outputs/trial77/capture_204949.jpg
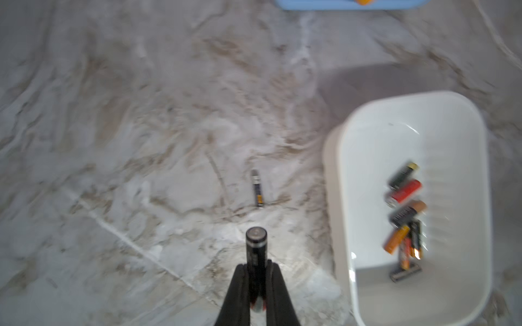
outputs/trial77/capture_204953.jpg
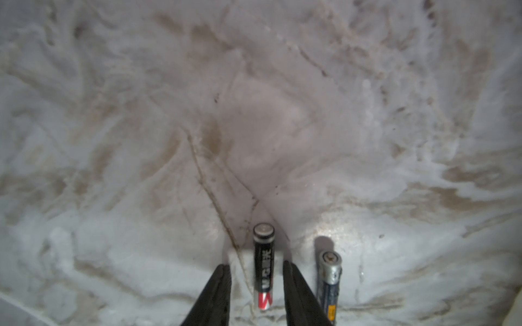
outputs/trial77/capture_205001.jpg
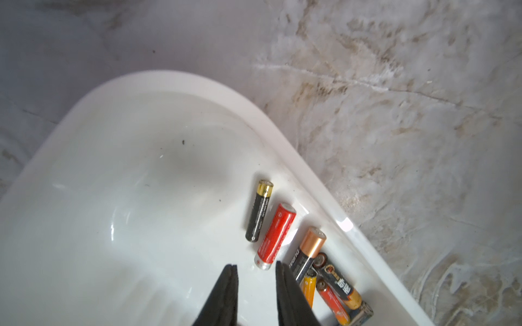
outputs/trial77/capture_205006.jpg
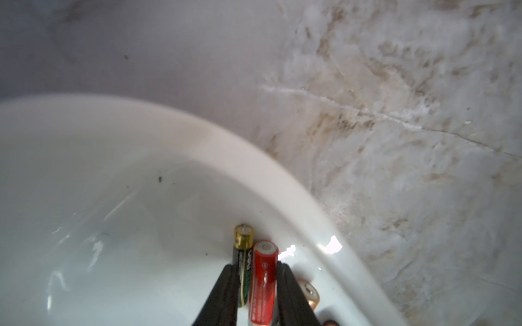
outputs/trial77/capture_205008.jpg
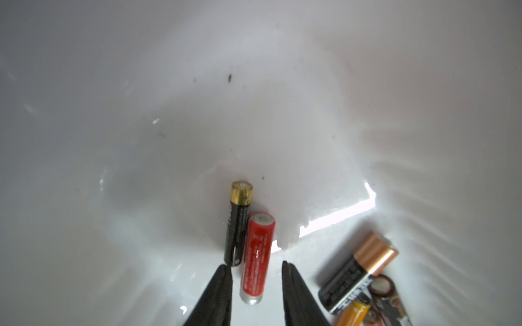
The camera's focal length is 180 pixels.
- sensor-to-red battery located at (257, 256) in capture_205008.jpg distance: 95 millimetres
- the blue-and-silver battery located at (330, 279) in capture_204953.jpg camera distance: 87 millimetres
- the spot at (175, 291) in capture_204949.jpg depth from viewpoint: 241 millimetres
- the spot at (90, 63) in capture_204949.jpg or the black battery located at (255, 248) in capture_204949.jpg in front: the black battery located at (255, 248) in capture_204949.jpg
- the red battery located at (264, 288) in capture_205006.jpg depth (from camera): 92 millimetres
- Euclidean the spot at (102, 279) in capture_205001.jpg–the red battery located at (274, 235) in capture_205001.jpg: 133 millimetres
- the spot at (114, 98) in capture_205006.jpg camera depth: 82 millimetres
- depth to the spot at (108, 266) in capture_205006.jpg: 95 millimetres
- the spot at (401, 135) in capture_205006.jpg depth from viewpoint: 95 millimetres
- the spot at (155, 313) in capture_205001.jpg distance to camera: 151 millimetres
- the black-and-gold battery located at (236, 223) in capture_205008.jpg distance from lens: 96 millimetres
